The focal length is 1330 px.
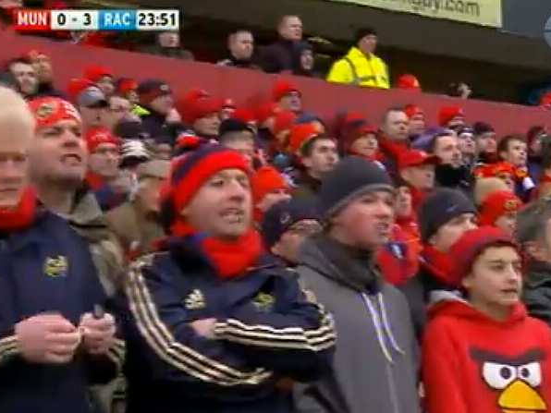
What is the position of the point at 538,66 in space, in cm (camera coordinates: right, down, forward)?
(460, -244, 2329)

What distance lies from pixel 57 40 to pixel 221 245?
29.5 feet

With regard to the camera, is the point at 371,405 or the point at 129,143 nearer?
the point at 371,405

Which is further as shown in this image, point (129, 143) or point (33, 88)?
point (33, 88)

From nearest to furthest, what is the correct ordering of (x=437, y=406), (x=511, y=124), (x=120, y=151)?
(x=437, y=406) < (x=120, y=151) < (x=511, y=124)

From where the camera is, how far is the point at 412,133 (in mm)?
13333

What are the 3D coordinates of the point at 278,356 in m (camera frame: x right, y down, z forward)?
(0.01, 0.45, 3.97)

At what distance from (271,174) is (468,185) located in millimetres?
3620

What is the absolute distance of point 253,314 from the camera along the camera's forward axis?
402cm

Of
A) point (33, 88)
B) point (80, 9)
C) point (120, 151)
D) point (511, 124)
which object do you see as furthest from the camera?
point (511, 124)

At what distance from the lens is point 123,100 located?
1082cm

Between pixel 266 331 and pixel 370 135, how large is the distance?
7.52m

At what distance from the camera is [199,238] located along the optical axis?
13.7ft

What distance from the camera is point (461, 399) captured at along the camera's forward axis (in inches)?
190

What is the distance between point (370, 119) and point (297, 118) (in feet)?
8.45

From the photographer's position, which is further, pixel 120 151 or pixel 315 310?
pixel 120 151

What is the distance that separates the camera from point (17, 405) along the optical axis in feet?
11.9

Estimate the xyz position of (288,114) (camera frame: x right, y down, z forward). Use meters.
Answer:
(0.13, -0.87, 12.57)

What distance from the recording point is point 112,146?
779 cm

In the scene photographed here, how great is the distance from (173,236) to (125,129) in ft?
18.7

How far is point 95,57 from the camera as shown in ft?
41.2

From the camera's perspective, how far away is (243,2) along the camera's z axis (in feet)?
61.0

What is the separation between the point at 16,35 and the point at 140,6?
569 centimetres
